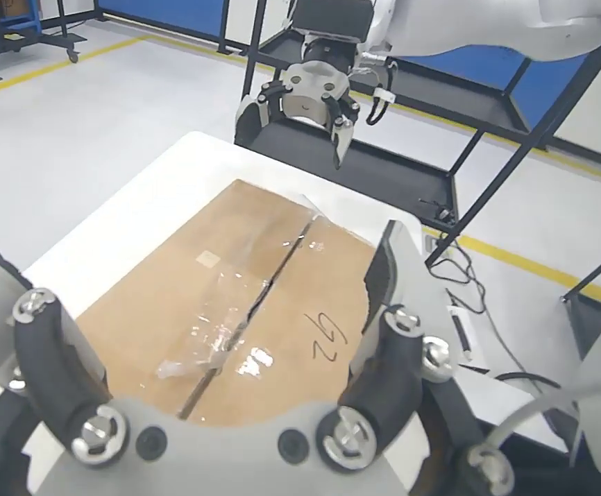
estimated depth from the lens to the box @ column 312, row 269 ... 37 cm.
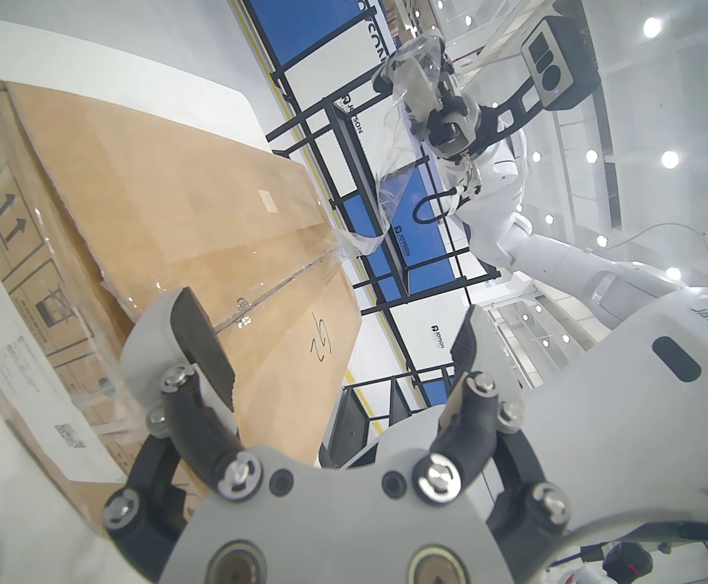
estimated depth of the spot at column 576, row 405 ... 33 cm.
